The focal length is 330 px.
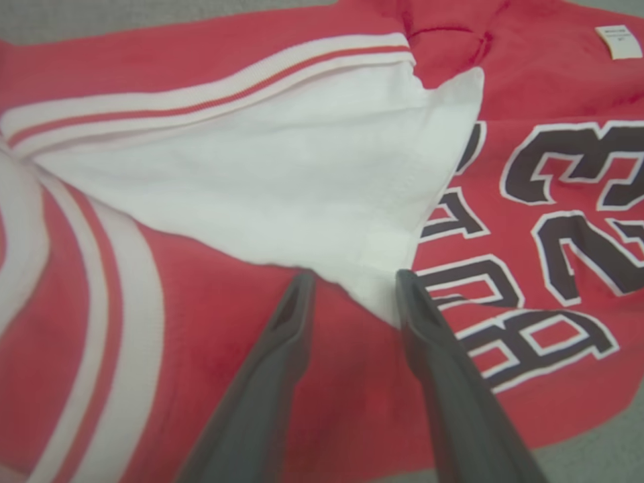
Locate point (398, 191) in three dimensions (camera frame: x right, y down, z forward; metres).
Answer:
(0.029, -0.019, 0.125)

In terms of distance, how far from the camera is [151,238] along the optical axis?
0.376ft

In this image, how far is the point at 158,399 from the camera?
0.105m

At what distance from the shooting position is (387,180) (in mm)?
125

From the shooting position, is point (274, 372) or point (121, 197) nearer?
point (274, 372)

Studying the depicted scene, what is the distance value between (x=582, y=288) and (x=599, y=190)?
1.83 inches

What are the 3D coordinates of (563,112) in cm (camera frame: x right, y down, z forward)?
(11.5, -6.2, 14.3)

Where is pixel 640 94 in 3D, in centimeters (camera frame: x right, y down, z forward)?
(18.1, -8.4, 16.1)

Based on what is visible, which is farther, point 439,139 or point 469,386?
point 439,139

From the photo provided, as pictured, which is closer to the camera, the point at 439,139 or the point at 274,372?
the point at 274,372

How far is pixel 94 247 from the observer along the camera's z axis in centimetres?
11.2

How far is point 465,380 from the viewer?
2.48 inches

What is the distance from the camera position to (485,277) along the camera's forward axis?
11.6 centimetres

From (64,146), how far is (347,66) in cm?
10.9

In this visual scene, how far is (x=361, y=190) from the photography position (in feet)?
0.415

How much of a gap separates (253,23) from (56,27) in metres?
0.085

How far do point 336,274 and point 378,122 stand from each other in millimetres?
63

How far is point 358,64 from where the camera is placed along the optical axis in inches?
5.49

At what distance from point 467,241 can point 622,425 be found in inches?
4.45

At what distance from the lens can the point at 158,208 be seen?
0.382 ft

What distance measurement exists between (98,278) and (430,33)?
0.176 m
